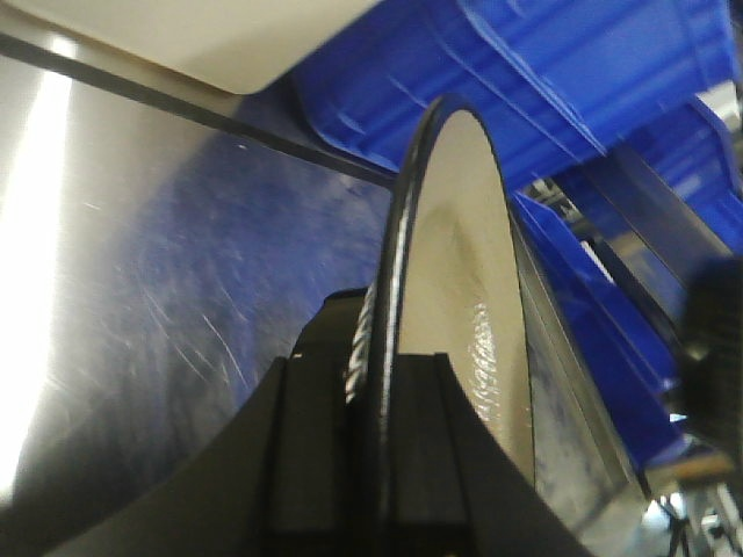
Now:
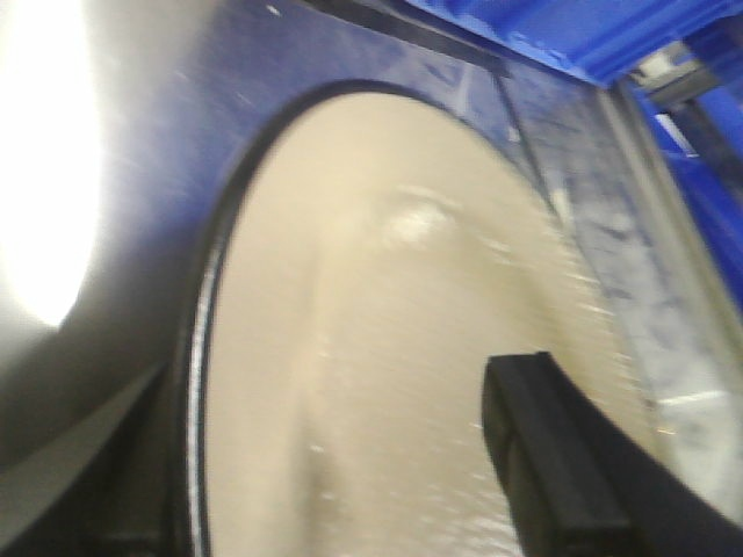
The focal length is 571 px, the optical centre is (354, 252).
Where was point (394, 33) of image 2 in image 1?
[320, 163]
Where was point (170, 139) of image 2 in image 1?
[180, 212]
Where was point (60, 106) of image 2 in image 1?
[129, 190]
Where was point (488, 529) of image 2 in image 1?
hidden
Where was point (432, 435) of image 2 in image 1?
hidden
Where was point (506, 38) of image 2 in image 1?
hidden
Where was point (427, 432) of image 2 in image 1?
hidden
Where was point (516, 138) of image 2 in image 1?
hidden
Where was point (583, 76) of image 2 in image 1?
hidden
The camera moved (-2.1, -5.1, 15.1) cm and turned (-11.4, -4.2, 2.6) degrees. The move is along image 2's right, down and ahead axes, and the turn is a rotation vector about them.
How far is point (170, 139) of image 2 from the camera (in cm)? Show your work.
Match in image 1: (180, 212)
Lens distortion: small
With the camera's turn undone = (180, 212) rotated by (11.4, 4.2, -2.6) degrees = (216, 104)
Disparity in x = 216 - 170 = 46 px
Pixels from centre = 216 - 354 = -138 px
Depth = (focal length × move right - pixels from centre × move ahead) / disparity = (571 × (-2.1) - (-138) × 15.1) / 46 = (-1199.1 - (-2083.8)) / 46 = 884.7 / 46 = 19.2 cm
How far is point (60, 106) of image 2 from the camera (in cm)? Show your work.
Match in image 1: (129, 190)
Lens distortion: small
With the camera's turn undone = (129, 190) rotated by (11.4, 4.2, -2.6) degrees = (163, 84)
Disparity in x = 163 - 60 = 103 px
Pixels from centre = 163 - 354 = -191 px
Depth = (focal length × move right - pixels from centre × move ahead) / disparity = (571 × (-2.1) - (-191) × 15.1) / 103 = (-1199.1 - (-2884.1)) / 103 = 1685 / 103 = 16.4 cm
